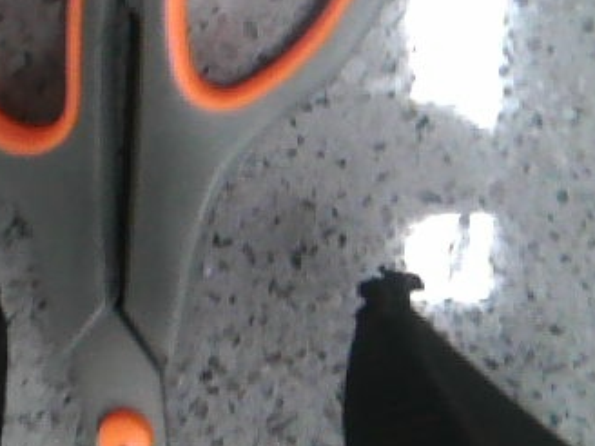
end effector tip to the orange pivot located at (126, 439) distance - 5.5 centimetres
